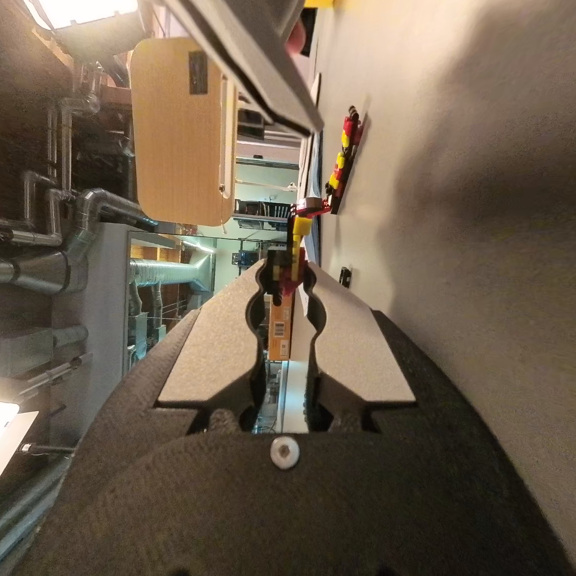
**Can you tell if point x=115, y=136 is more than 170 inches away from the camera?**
nope

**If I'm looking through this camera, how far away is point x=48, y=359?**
87.4 inches

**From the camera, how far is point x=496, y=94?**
2.6 inches

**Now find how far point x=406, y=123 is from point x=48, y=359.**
125.1 inches

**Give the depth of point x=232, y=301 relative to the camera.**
3.9 inches

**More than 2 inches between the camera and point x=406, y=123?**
yep

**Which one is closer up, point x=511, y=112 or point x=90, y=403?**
point x=511, y=112

